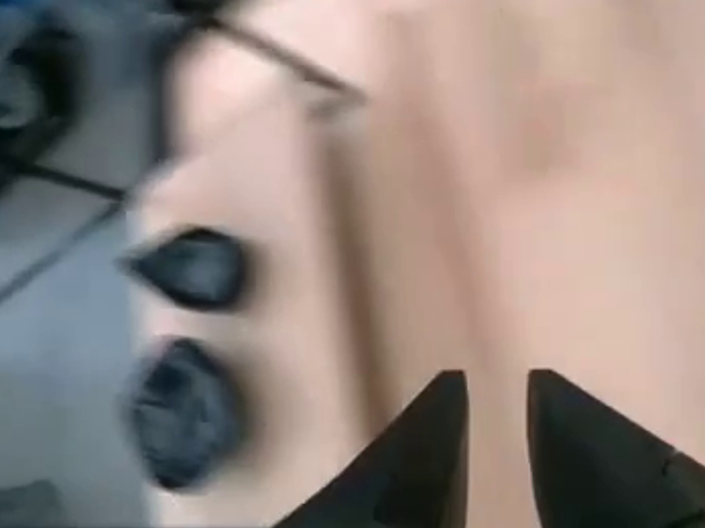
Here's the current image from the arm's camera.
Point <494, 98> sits 0.4 m from the camera.
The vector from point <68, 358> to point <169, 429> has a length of 2.6 m.
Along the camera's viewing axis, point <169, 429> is 0.4 m out.
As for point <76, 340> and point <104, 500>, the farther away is point <76, 340>.
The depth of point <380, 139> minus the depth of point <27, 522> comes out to -2.2 m.
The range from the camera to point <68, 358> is 2.8 m.
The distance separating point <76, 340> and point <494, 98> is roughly 2.7 m.
